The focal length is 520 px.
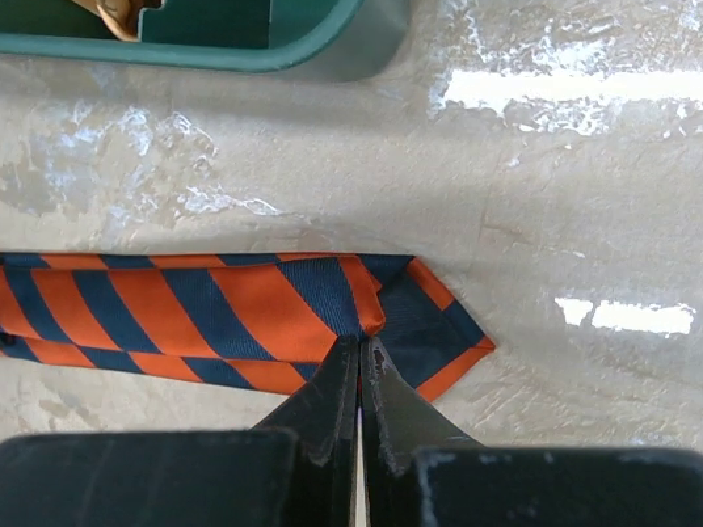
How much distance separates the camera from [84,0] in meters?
0.186

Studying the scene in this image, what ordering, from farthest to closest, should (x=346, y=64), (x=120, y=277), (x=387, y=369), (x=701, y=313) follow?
1. (x=120, y=277)
2. (x=701, y=313)
3. (x=346, y=64)
4. (x=387, y=369)

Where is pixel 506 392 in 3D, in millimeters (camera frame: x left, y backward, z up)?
(-64, -208, -53)

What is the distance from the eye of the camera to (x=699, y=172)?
175mm

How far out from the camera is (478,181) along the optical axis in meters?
0.196

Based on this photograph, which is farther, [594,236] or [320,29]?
[594,236]

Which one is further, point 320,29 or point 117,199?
point 117,199

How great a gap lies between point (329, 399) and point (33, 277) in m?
0.219

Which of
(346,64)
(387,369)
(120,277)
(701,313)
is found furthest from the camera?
(120,277)

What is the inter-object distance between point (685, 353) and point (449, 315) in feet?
0.289

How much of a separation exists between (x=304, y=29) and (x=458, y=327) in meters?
0.130

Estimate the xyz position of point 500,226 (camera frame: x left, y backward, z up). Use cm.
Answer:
(-5.7, -19.7, 1.4)

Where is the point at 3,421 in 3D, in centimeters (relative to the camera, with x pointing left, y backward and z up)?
(19.9, -29.3, -9.0)

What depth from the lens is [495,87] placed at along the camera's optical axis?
0.189 metres

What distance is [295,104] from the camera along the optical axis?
0.693 feet

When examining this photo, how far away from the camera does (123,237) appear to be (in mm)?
246

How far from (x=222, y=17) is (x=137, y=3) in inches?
1.05

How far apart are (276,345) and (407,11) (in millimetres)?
138

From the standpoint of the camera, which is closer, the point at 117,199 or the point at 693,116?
the point at 693,116

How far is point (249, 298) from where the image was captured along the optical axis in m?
0.220

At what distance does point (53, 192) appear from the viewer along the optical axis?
0.253 meters

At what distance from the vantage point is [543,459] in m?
0.032

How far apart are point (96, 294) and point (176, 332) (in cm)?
4.5
